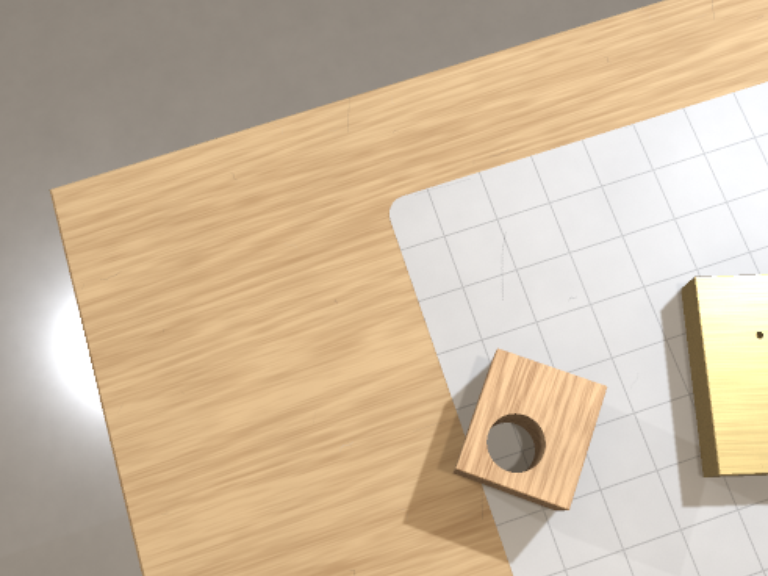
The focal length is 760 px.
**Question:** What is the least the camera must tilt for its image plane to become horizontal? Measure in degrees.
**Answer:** 17

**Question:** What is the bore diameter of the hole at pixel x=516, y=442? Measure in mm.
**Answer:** 30

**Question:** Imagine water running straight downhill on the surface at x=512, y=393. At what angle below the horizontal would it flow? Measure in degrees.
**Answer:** 0

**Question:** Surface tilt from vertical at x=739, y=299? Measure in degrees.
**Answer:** 90

